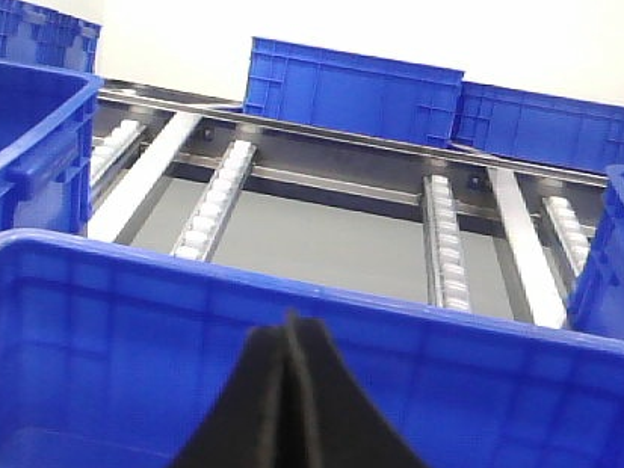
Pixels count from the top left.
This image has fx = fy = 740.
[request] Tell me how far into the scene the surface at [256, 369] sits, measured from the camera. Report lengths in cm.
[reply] 9.8 centimeters from the camera.
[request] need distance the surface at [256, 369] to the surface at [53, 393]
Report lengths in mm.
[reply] The distance is about 478 millimeters.
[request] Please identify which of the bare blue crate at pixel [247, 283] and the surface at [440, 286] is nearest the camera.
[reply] Should be the bare blue crate at pixel [247, 283].
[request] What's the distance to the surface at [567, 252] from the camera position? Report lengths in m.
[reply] Depth: 0.980 meters.
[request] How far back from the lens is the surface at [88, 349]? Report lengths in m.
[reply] It's 0.512 meters away.
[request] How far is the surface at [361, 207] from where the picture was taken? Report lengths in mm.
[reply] I'd estimate 1138 millimeters.
